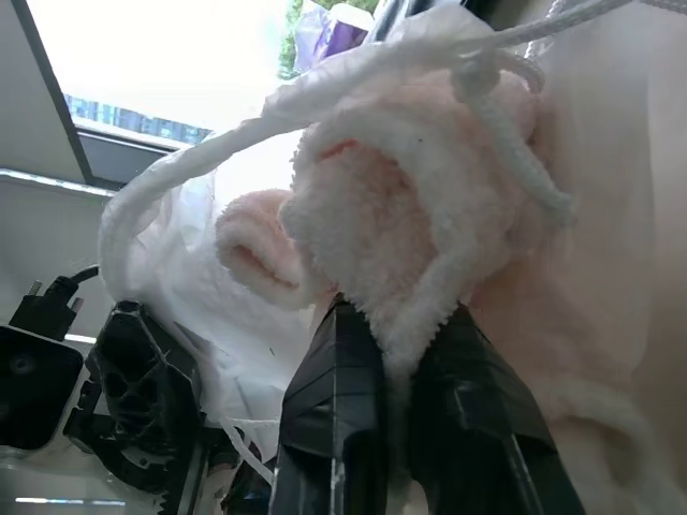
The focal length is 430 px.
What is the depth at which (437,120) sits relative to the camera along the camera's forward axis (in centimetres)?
6.8

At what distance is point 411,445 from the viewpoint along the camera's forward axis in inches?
2.48

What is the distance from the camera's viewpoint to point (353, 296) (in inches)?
2.71

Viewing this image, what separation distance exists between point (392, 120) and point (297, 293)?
0.138 feet

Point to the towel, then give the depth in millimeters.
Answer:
(409, 216), 70 millimeters

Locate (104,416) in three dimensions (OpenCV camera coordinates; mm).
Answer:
(-93, 63, 172)

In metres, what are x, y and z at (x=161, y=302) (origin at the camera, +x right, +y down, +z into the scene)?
(-0.063, 0.015, 0.154)

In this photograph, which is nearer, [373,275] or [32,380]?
[373,275]

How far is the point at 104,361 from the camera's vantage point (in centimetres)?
15.6

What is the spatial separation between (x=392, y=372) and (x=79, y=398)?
0.158 metres

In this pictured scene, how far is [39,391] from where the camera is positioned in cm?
16.5

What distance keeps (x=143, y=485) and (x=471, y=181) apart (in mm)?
186

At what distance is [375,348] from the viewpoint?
0.203 ft

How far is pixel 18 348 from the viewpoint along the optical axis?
164 millimetres

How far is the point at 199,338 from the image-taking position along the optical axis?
0.158 meters

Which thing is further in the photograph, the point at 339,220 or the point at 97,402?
the point at 97,402
